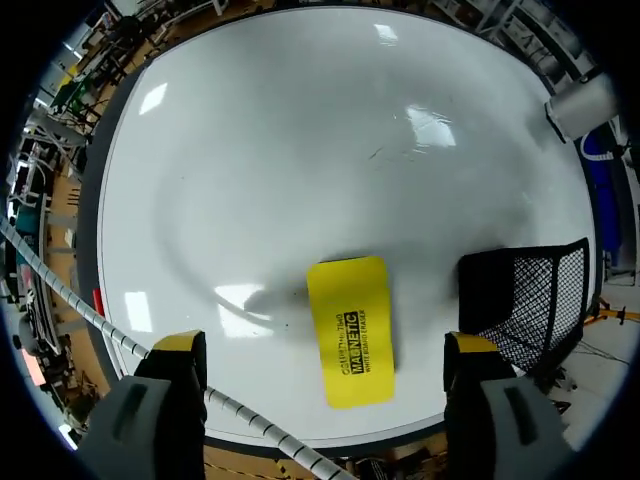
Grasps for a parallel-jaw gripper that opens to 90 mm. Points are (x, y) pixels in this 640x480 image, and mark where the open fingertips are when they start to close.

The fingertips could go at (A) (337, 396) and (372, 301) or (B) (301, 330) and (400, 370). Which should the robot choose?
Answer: B

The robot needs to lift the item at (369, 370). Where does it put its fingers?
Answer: [[303, 341], [398, 326]]

